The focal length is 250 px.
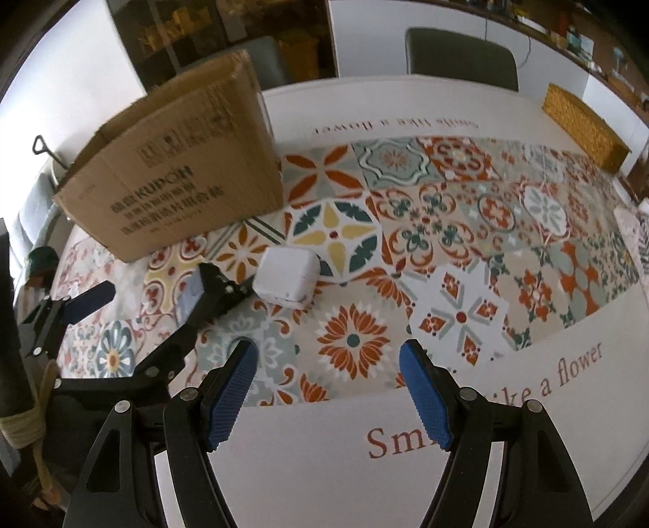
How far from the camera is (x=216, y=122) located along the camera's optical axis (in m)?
0.143

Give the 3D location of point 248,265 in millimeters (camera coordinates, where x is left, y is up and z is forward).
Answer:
(75, 14, 228)

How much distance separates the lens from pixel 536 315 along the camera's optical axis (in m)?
0.169

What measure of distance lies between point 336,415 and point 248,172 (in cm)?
20.8

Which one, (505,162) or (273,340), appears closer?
(273,340)

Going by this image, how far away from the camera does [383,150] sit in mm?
281

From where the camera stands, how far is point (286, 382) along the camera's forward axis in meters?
0.177

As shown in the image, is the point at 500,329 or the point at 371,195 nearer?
the point at 500,329

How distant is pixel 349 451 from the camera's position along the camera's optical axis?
0.149 m

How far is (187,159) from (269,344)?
0.166 m

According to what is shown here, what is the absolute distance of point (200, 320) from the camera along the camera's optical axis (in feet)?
0.602

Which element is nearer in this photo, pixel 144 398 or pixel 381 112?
pixel 144 398

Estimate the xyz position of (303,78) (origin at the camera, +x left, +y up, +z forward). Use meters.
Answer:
(0.113, 0.912, 0.864)

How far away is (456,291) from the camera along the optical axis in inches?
7.55

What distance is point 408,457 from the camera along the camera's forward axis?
0.462ft

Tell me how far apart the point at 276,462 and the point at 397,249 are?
204 millimetres

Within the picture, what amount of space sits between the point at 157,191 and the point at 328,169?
188 millimetres

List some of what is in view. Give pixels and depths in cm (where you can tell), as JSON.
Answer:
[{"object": "wicker basket", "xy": [584, 126]}, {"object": "cardboard box", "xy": [175, 171], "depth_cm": 16.8}, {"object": "white box", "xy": [286, 278], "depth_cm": 18.3}, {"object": "dark chair", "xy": [463, 57]}]
